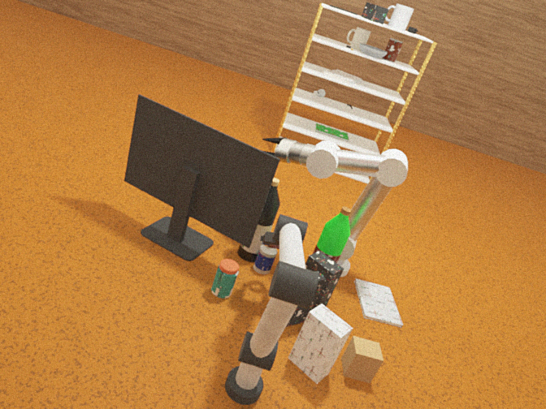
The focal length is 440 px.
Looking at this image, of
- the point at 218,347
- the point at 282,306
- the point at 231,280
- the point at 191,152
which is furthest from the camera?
the point at 191,152

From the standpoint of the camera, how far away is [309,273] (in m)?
0.814

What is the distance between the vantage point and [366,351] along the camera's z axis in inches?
47.25

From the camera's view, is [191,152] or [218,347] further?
[191,152]

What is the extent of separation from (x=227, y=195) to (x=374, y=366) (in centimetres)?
65.2

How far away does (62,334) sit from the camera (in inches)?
41.27

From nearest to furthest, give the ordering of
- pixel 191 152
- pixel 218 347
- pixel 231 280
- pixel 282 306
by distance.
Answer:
pixel 282 306, pixel 218 347, pixel 231 280, pixel 191 152

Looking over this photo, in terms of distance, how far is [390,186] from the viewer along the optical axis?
145.8cm

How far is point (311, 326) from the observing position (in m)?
1.143

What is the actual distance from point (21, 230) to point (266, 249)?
2.525ft

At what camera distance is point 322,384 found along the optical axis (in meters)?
1.175

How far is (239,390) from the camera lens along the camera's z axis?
3.380 feet

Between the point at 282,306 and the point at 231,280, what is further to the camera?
the point at 231,280

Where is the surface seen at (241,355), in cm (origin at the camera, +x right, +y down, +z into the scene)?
(-7.0, 33.7, 98.3)

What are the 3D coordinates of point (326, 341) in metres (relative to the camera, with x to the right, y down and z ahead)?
(0.134, 0.346, 1.122)

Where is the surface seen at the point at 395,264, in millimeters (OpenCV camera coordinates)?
(506, 251, 1855)

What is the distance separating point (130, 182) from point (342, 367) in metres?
0.928

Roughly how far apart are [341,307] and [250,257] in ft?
1.150

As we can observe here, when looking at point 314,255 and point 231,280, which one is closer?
point 231,280

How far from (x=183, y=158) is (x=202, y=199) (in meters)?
0.146

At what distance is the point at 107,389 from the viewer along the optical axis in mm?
963

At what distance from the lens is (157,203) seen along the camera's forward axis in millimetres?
1698

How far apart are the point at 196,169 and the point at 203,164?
0.034 meters
